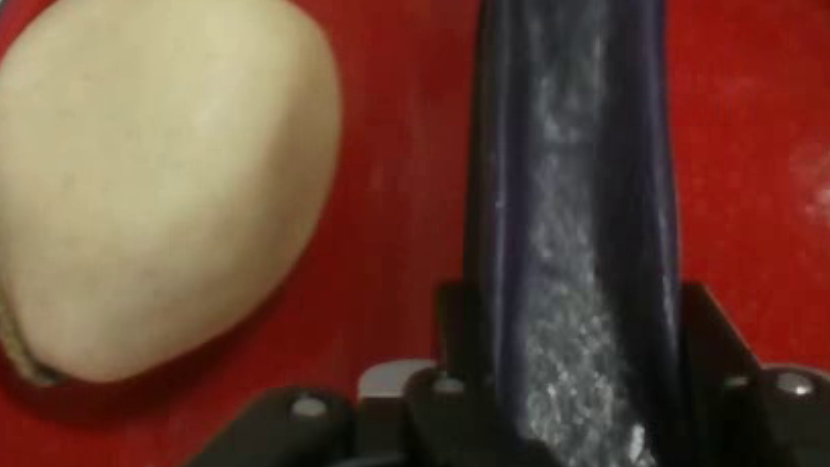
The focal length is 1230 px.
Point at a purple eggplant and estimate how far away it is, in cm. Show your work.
Position in the image: (578, 43)
Endpoints: (475, 89), (665, 84)
Apparent span = sqrt((665 - 475)^2 + (89 - 84)^2) = 190 px
True span ≈ 2.7 cm
Distance from the camera = focal length * true span / apparent span = 1230 * 2.7 / 190 = 17.5 cm
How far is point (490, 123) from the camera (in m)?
0.175
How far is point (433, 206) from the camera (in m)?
0.281
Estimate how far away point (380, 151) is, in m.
0.288
